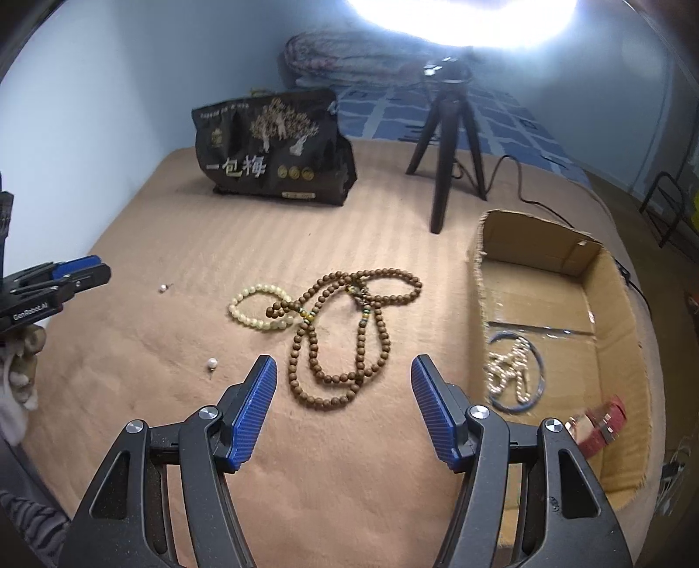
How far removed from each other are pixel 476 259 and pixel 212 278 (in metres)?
0.26

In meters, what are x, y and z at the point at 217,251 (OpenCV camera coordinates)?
(-0.152, -0.047, 0.297)

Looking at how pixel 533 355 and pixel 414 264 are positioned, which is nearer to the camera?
pixel 533 355

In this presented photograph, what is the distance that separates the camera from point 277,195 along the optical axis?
1.104 feet

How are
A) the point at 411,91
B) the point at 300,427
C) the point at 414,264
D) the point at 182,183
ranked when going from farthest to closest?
the point at 411,91, the point at 182,183, the point at 414,264, the point at 300,427

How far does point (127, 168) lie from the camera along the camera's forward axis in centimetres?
39.2

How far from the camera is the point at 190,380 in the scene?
0.675ft

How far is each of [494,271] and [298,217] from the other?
0.23 metres

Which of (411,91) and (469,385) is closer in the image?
(469,385)

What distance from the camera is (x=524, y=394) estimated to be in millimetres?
170

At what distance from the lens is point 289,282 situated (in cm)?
26.2

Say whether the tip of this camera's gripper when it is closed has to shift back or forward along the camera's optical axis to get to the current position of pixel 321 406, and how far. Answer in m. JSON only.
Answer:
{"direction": "forward", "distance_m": 0.060}

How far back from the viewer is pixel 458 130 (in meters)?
0.23

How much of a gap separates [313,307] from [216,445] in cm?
17.4

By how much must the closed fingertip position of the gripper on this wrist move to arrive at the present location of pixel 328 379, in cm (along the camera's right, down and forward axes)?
(-1.3, 3.1, 6.8)

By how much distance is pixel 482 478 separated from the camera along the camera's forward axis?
0.05m

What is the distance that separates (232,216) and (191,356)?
200mm

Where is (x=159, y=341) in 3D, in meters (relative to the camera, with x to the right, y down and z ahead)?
(-0.194, 0.054, 0.230)

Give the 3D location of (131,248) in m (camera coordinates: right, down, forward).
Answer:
(-0.336, -0.066, 0.325)

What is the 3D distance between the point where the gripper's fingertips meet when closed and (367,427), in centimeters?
8.1

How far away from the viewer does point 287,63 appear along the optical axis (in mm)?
742

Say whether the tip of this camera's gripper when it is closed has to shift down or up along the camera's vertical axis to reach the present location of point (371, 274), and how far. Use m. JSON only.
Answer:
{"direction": "up", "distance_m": 0.052}

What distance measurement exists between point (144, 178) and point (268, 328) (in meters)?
0.53

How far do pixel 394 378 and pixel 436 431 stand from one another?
12.2 cm

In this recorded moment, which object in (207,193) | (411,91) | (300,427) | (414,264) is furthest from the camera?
(411,91)

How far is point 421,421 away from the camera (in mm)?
176

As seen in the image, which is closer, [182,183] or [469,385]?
[469,385]
